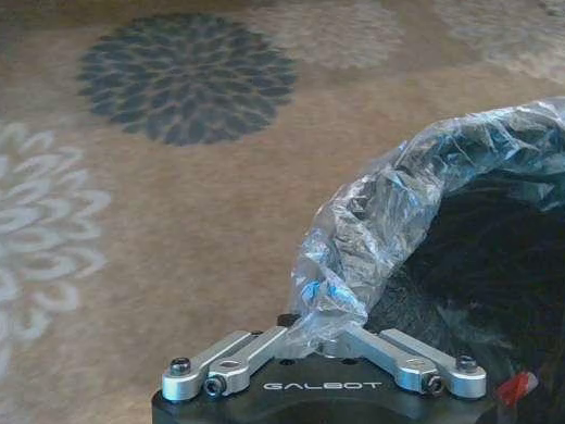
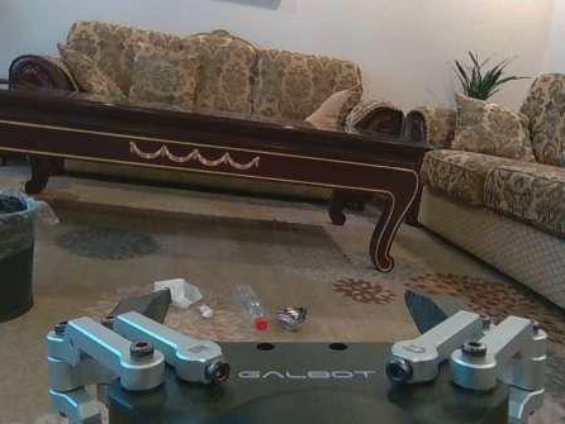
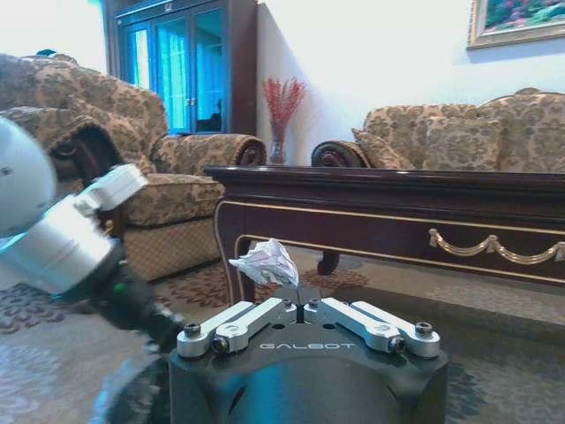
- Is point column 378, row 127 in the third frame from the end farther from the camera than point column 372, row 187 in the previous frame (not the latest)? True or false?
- False
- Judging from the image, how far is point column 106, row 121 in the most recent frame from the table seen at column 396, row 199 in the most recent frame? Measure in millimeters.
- 1482 mm
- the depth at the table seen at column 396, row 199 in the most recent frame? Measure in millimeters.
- 773 mm
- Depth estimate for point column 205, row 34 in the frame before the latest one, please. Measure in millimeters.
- 3428 mm
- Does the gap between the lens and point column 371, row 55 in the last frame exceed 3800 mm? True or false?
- False
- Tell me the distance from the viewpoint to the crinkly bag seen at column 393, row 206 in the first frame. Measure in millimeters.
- 186 mm
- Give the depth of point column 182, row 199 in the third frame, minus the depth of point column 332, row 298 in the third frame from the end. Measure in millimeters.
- 1234 mm
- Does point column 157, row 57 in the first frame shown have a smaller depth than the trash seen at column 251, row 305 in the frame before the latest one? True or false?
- True
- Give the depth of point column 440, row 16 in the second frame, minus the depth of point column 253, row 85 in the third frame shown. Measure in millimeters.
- 522 mm
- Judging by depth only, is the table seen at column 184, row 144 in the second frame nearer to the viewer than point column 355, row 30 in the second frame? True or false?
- True
